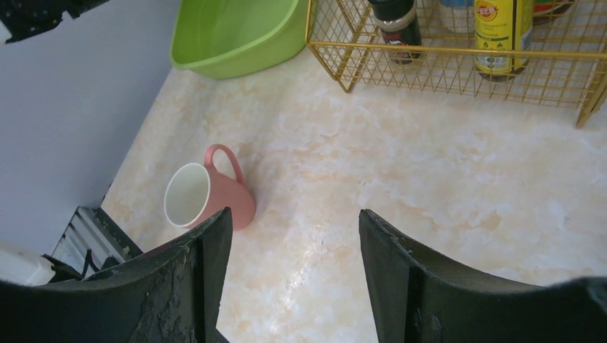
Suppose you drive the end effector forward by 10 centimeters. Would you still come up short of the black-lidded jar? Answer yes or no. yes
What is the current distance between the fingertips and the mug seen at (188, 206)? [centimetres] Reply in plain English. I'd put it at 30.6 centimeters.
need to line the fingers up with the black-lidded jar, which way, left or right? Reply in plain English. right
